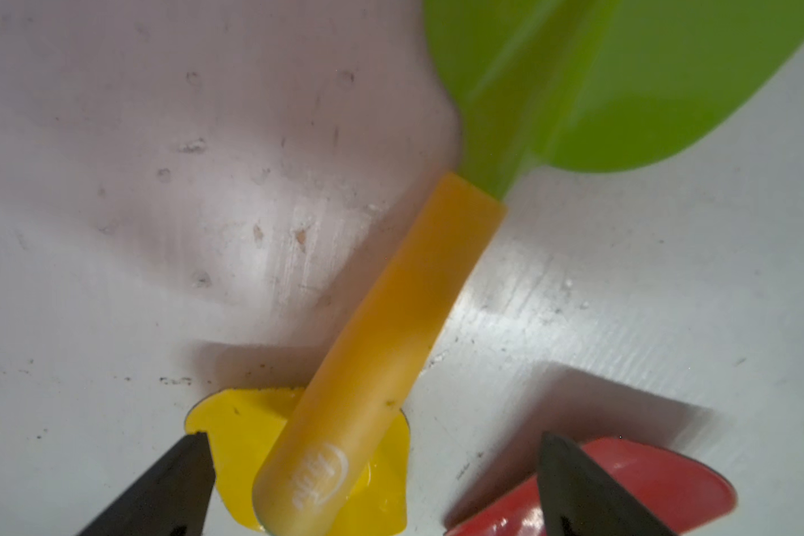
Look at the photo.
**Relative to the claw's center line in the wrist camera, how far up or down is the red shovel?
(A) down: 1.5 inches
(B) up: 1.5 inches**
A

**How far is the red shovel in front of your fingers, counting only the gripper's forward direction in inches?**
0.5 inches.

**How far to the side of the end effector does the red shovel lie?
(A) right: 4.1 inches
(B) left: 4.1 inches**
A

